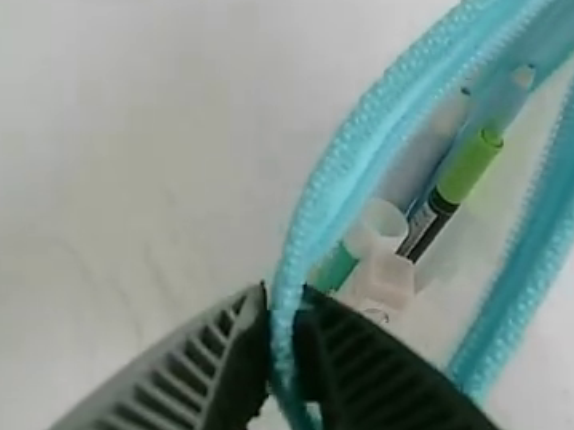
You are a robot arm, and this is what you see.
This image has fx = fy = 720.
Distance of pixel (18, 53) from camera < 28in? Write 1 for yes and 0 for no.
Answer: 1
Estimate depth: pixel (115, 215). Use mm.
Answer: About 368mm.
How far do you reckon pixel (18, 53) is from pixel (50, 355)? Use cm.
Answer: About 17cm.
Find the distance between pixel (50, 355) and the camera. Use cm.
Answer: About 35cm.
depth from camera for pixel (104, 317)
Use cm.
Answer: About 35cm.
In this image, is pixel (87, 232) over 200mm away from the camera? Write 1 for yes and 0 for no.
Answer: 1
